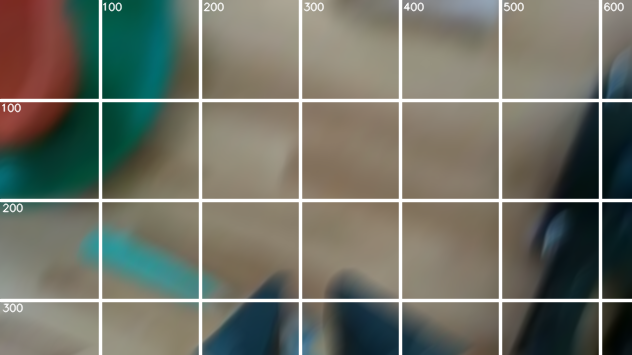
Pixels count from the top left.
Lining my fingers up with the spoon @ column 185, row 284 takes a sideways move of 3 in left.
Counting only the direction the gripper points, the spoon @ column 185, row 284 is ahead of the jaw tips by 7 in.
